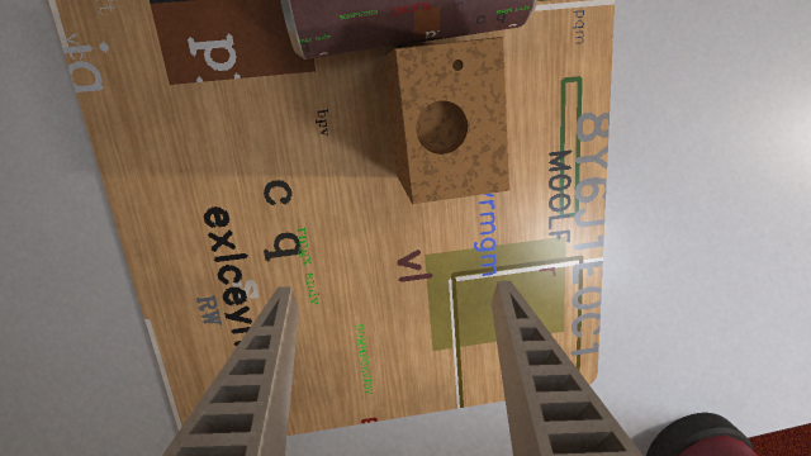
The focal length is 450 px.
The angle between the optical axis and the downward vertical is 19 deg.
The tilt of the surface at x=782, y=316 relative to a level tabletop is 0 deg.
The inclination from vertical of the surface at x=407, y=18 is 53 deg.
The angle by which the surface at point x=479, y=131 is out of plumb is 90 deg.
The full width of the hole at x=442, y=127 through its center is 1.0 inches.
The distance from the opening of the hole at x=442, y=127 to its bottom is 0.5 inches.
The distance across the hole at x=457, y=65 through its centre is 0.2 inches.
